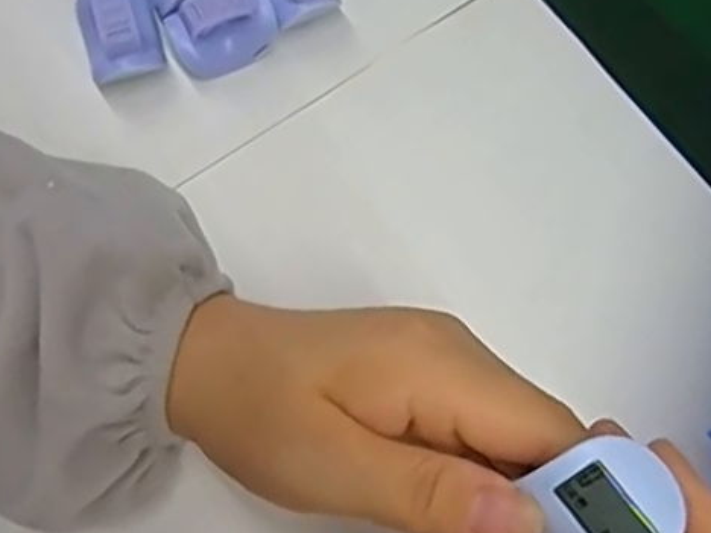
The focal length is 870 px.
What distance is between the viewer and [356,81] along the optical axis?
350 mm

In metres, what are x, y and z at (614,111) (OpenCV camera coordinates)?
(0.098, -0.060, 0.344)

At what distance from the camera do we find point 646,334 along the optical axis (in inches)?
13.40

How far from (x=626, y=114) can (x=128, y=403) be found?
21.7 centimetres

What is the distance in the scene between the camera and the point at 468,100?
0.350 meters

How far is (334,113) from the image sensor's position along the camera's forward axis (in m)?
0.346

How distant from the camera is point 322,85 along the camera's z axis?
0.348 m

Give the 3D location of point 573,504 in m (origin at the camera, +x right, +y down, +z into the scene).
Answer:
(0.049, 0.055, 0.208)

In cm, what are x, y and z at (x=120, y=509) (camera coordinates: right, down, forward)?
(-7.5, 7.7, 27.2)

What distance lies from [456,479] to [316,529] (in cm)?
10.2

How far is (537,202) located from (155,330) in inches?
6.53

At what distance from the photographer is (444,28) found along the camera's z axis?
35.7cm

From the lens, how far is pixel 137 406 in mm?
244

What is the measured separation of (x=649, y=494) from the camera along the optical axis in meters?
0.204

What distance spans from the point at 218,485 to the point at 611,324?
15.9cm

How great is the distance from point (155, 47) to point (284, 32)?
0.172ft

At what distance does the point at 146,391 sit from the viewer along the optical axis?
246 mm

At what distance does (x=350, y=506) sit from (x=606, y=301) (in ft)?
0.543
